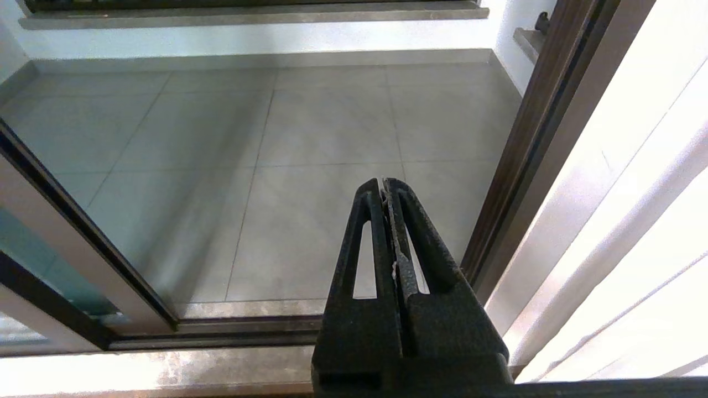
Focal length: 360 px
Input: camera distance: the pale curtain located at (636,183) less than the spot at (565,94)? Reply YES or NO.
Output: YES.
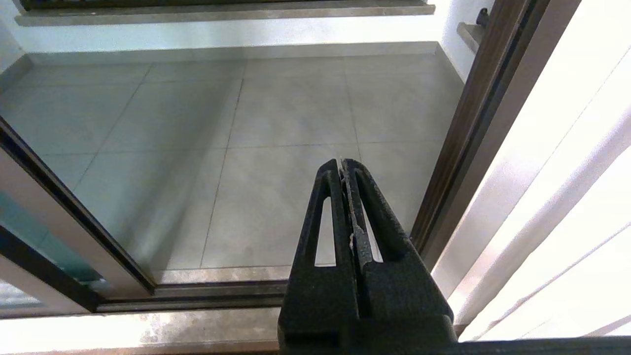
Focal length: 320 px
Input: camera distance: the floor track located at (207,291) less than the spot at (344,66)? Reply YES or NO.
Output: YES.
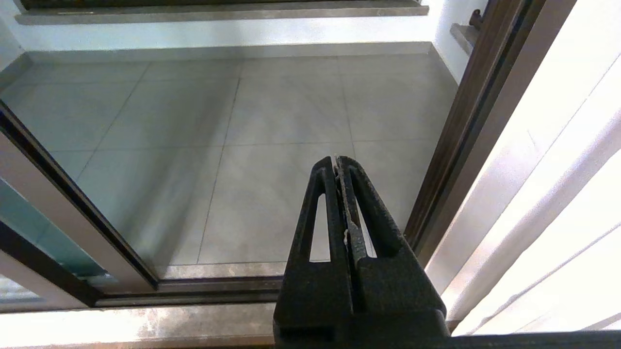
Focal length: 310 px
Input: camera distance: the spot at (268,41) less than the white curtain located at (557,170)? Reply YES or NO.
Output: NO.
